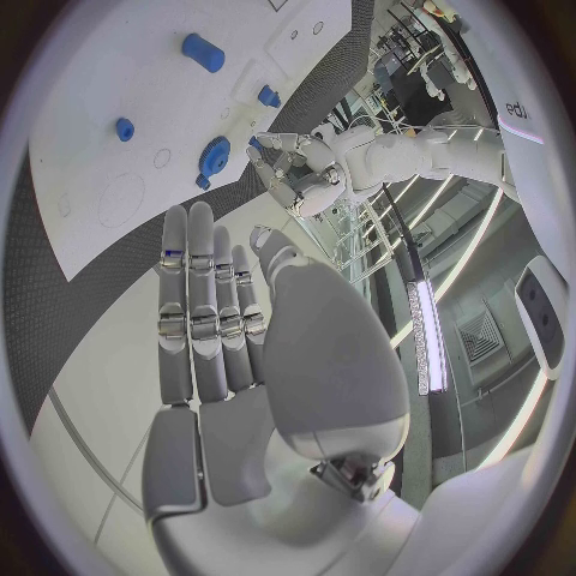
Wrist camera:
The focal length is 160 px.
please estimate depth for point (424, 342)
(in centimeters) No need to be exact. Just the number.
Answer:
43
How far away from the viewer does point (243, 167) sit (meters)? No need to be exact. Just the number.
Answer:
0.35
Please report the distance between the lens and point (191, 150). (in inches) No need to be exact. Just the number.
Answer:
7
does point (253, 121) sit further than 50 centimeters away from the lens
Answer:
no
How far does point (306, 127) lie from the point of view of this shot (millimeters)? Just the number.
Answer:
461
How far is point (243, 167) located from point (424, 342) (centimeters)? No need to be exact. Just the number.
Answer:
73
